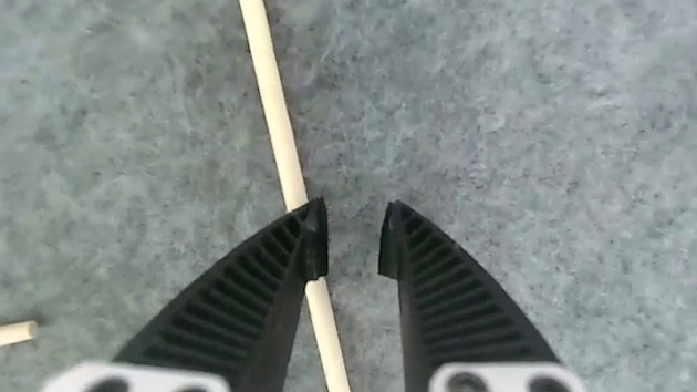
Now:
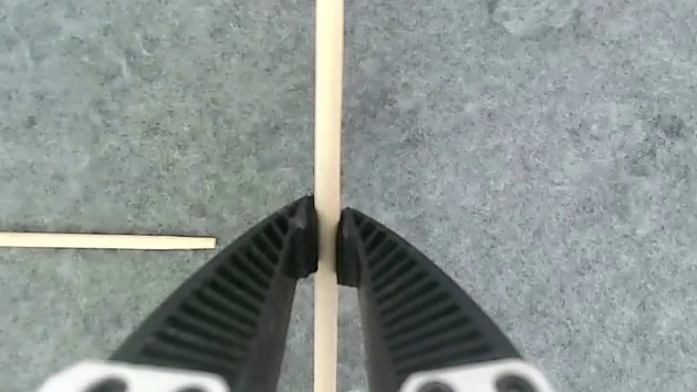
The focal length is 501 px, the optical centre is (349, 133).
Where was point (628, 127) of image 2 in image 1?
out of view
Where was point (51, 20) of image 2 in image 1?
out of view
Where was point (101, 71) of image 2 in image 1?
out of view
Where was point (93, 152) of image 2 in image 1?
out of view
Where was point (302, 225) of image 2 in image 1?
on the gripper
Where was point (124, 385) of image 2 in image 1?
on the gripper
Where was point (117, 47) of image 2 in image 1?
out of view
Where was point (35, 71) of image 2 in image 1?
out of view
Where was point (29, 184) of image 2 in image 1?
out of view
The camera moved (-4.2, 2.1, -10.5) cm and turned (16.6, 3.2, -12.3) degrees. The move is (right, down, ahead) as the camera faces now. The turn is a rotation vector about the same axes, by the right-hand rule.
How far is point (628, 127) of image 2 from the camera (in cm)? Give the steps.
Same point in image 1: out of view, so can't triangulate
Estimated depth ≈ 23.9 cm
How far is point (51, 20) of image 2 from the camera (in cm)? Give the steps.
Same point in image 1: out of view, so can't triangulate
Estimated depth ≈ 22.1 cm
